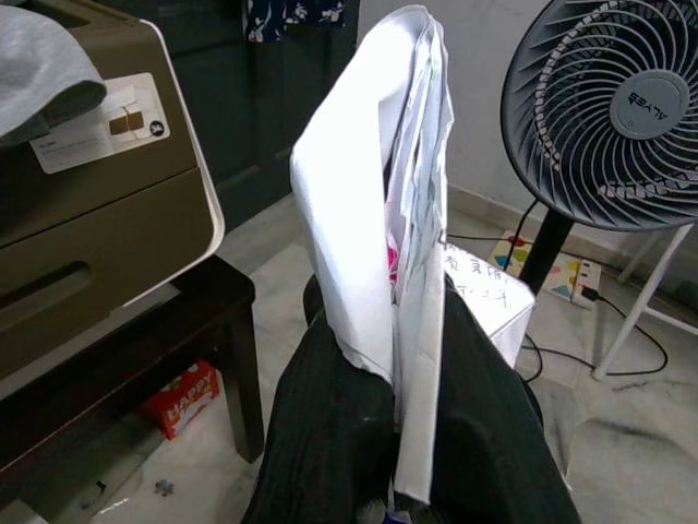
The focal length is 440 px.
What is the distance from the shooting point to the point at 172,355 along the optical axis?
17.80 inches

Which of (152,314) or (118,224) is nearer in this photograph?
(118,224)

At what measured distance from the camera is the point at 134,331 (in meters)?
0.452

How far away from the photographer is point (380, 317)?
6.4 cm

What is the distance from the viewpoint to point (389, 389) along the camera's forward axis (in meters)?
0.062

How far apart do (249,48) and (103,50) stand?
0.797 meters

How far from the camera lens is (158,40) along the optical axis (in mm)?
338

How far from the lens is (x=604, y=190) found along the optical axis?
1.470 ft

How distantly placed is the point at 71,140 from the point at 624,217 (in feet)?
1.607

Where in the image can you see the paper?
(377,195)

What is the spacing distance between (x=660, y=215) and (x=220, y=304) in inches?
18.25

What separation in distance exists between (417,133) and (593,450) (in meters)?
0.975

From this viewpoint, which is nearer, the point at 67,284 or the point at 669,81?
the point at 67,284

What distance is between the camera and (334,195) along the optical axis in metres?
0.062

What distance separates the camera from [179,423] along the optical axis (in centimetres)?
80.0

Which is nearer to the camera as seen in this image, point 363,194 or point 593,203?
point 363,194

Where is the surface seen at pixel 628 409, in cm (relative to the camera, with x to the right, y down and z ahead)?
(58.8, 31.1, 92.1)

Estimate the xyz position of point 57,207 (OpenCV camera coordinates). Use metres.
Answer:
(-0.193, -0.035, 0.297)
